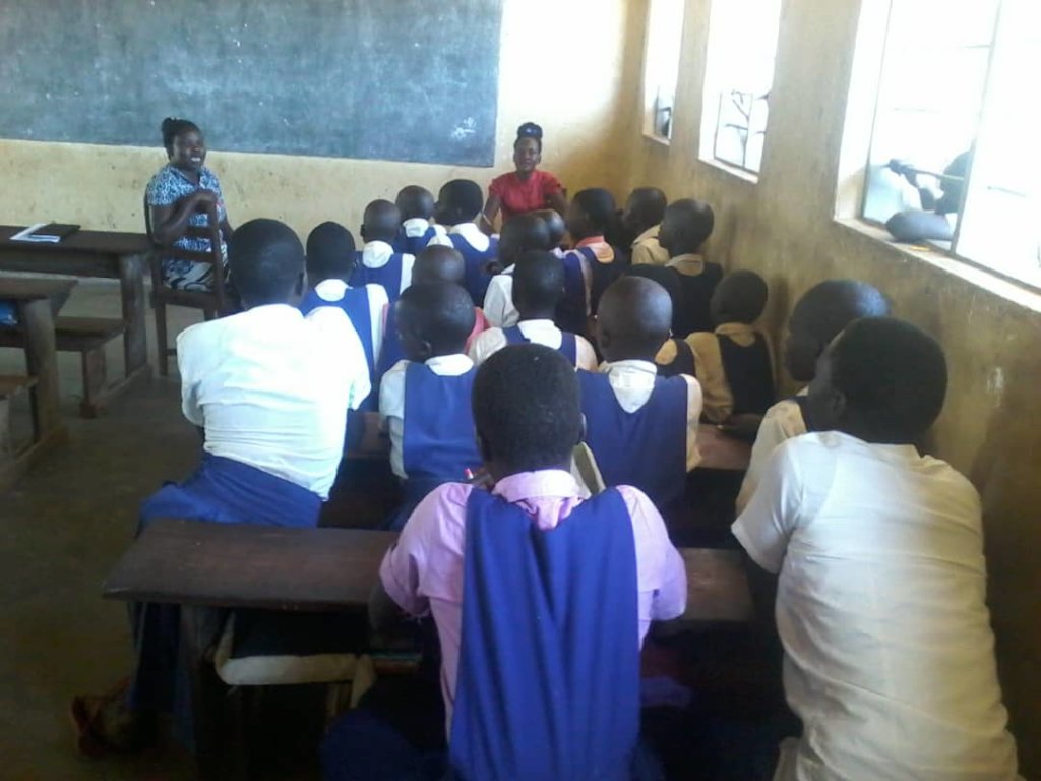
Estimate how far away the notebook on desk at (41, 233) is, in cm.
440.2
